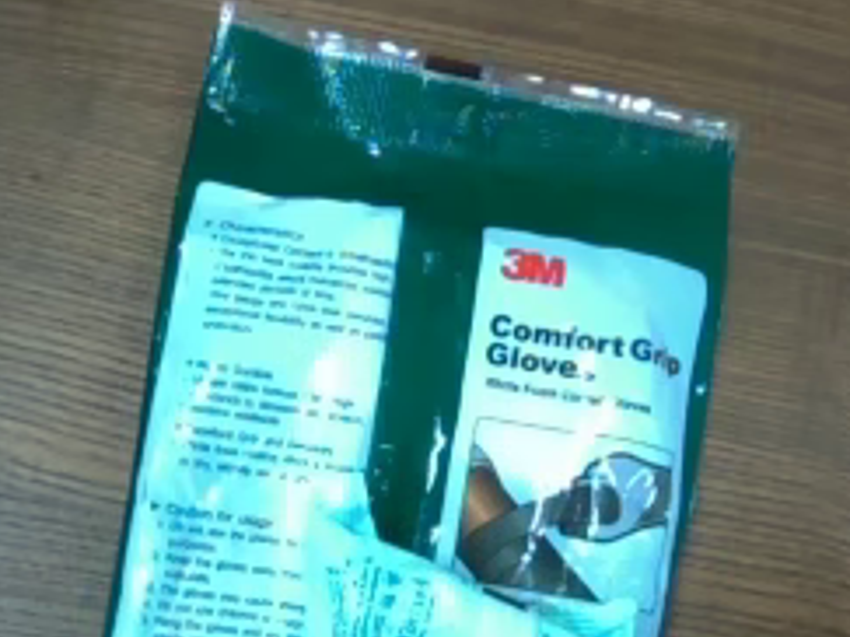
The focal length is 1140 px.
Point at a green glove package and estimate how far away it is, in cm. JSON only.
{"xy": [425, 411], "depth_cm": 26.7}
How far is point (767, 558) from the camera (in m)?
0.29
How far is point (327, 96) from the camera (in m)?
0.28
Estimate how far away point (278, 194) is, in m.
0.28
